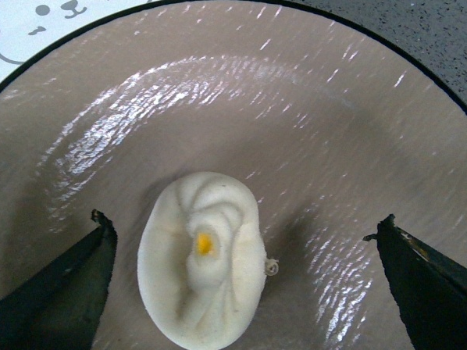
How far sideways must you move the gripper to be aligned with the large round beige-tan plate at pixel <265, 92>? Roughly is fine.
Best guess: 15 millimetres right.
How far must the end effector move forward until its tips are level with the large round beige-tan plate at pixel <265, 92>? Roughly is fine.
73 millimetres or so.
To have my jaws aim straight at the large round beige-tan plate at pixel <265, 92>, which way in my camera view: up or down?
Go up to aim at the large round beige-tan plate at pixel <265, 92>.
